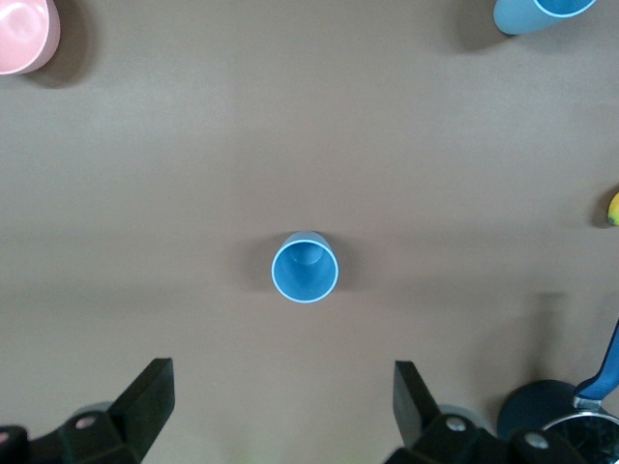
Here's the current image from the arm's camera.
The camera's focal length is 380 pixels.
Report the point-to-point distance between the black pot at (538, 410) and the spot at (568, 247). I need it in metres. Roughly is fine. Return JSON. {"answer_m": 0.24}
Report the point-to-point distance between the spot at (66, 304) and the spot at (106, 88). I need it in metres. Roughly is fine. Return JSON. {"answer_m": 0.33}
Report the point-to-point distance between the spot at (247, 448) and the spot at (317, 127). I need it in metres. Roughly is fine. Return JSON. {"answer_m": 0.53}
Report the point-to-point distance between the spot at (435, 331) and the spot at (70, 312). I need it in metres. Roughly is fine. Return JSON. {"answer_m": 0.56}
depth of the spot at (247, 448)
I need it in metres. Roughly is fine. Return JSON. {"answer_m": 0.63}
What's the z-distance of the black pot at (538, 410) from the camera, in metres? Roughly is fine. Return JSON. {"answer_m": 0.54}
